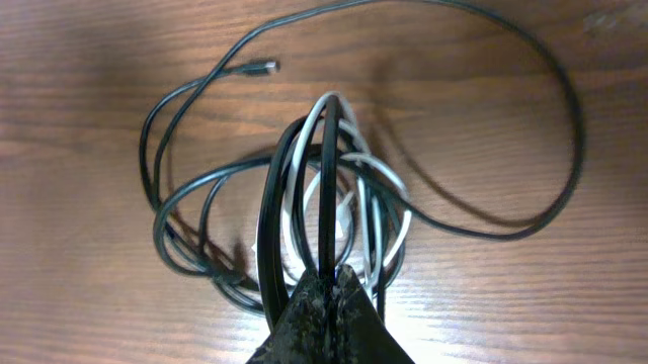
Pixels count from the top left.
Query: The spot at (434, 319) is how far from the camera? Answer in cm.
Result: 21.8 cm
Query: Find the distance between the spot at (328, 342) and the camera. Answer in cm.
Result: 6.2 cm
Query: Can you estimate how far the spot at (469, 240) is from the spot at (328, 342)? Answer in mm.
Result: 181 mm
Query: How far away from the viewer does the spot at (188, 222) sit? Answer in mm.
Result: 253 mm
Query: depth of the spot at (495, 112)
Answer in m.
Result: 0.214 m
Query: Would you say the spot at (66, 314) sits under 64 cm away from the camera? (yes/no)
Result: Yes
